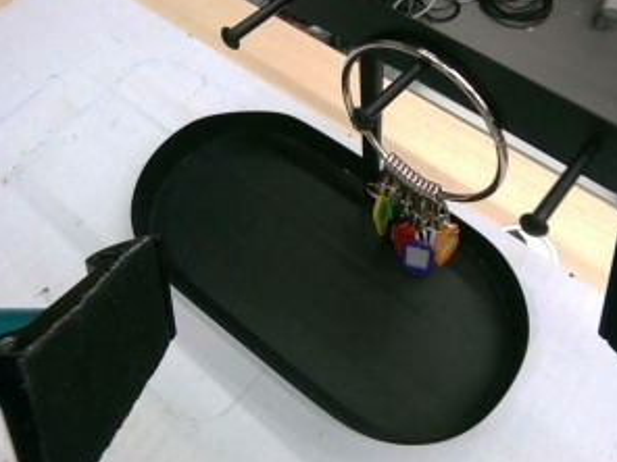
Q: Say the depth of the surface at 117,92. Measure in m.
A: 0.427 m
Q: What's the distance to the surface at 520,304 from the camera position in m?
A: 0.283 m
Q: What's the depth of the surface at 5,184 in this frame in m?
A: 0.394 m
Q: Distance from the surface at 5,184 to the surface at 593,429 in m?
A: 0.477 m
